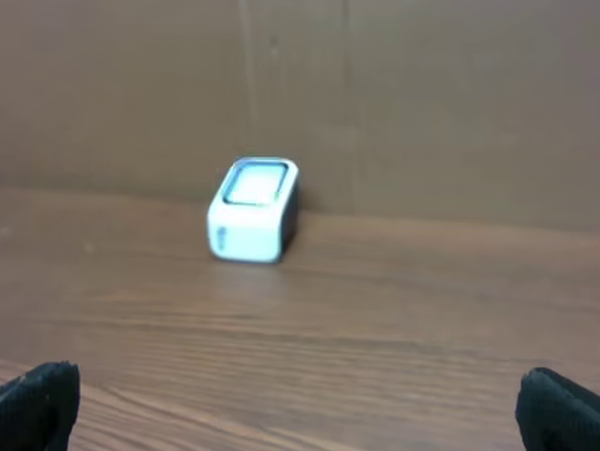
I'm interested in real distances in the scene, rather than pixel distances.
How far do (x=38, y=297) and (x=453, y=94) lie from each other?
1.765 ft

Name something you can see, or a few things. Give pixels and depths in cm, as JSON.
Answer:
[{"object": "scanner", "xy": [252, 209], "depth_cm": 54.7}, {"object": "brown cardboard wall", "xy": [489, 91], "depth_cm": 54.4}]

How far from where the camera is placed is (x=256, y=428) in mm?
340

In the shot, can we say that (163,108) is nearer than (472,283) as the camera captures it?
No

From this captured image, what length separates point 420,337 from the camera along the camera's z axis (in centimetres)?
41.7

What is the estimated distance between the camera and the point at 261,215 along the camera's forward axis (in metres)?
0.537

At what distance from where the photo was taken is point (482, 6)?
511 millimetres

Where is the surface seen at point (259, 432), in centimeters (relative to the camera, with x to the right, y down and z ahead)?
(-2.9, 14.9, 33.8)

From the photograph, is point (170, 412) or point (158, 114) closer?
point (170, 412)

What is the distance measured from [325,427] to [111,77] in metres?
0.629

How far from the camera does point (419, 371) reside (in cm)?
38.1

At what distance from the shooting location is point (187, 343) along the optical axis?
17.00 inches

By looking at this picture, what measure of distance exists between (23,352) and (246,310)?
0.697 ft

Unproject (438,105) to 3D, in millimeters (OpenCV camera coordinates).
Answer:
(170, -147, 571)

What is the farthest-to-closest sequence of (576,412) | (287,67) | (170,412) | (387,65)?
(287,67) > (387,65) > (170,412) > (576,412)

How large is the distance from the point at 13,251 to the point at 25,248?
14 mm

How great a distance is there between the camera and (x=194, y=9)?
62.9 centimetres

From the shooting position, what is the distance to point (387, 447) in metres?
0.319
